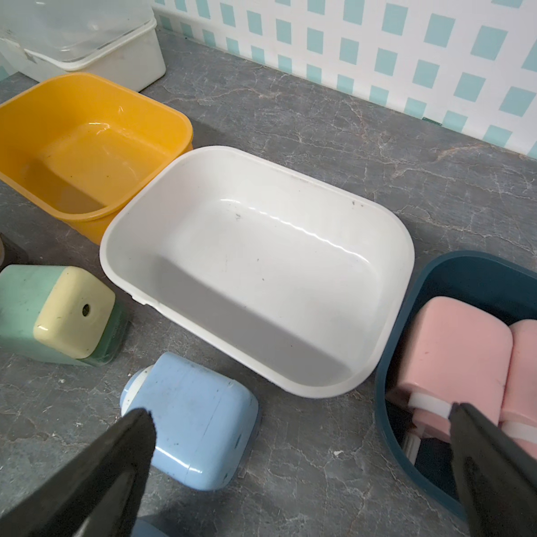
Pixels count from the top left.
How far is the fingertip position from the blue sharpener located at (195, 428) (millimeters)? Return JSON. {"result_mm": 99}
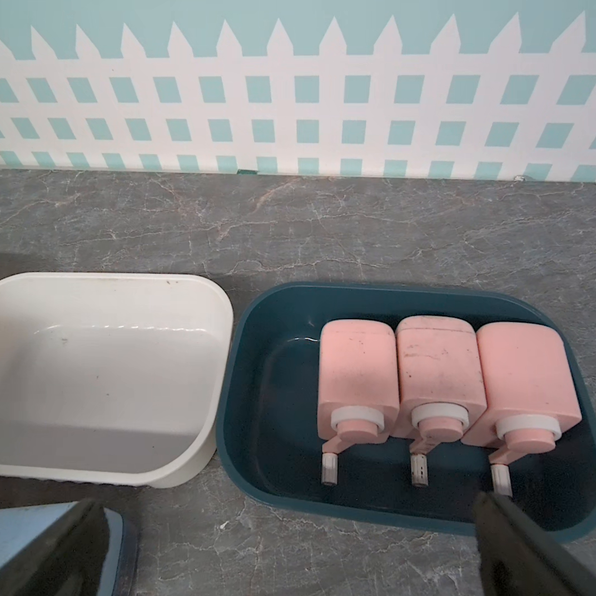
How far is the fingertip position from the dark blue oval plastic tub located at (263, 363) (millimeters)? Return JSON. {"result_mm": 246}
